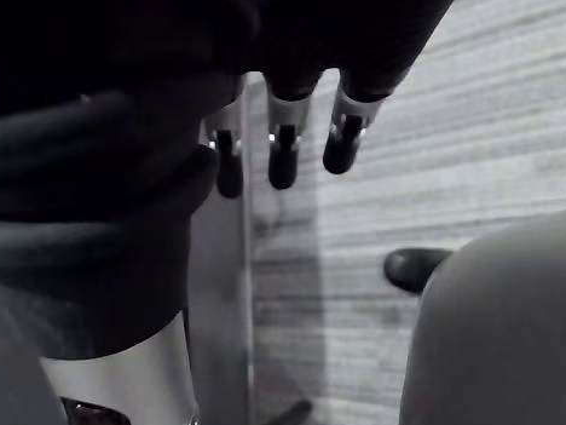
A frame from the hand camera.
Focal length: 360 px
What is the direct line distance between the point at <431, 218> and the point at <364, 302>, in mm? Around 165mm, point to point.
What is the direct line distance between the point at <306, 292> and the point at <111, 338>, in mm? Around 584mm, point to point.
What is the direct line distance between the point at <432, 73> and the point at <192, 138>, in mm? Around 601mm, point to point.
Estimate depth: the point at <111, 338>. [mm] Roughly 65mm from the viewpoint.
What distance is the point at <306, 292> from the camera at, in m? That's 0.63m.
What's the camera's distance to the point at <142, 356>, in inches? Looks like 3in.
